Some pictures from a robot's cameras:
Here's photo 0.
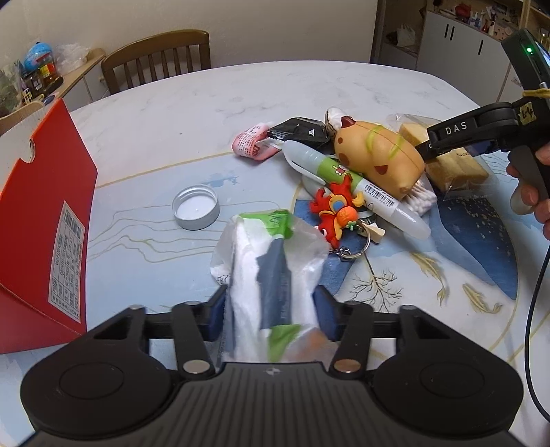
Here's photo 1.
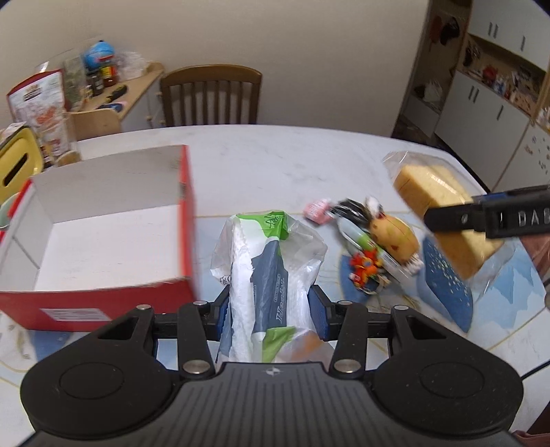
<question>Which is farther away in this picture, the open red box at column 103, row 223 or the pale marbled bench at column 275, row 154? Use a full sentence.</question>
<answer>Of the two, the open red box at column 103, row 223 and the pale marbled bench at column 275, row 154, the farther is the pale marbled bench.</answer>
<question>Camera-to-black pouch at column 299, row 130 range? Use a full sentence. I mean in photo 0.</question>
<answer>Seen from the camera, the black pouch at column 299, row 130 lies at a depth of 8.8 inches.</answer>
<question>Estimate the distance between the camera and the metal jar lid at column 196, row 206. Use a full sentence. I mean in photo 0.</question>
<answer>The camera's distance to the metal jar lid at column 196, row 206 comes out to 8.5 inches.</answer>
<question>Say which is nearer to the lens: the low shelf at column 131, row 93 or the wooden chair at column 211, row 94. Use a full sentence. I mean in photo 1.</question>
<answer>In the comparison between the low shelf at column 131, row 93 and the wooden chair at column 211, row 94, the closer to the camera is the low shelf.</answer>
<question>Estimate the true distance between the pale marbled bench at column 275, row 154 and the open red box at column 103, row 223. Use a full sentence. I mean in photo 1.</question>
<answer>Between the pale marbled bench at column 275, row 154 and the open red box at column 103, row 223, the distance is 13.8 inches.</answer>
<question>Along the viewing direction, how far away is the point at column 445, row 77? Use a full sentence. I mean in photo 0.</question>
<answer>The point at column 445, row 77 is at a depth of 62.4 inches.</answer>
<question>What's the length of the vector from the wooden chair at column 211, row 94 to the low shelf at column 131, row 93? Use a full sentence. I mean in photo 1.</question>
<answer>The vector from the wooden chair at column 211, row 94 to the low shelf at column 131, row 93 has a length of 17.1 inches.</answer>
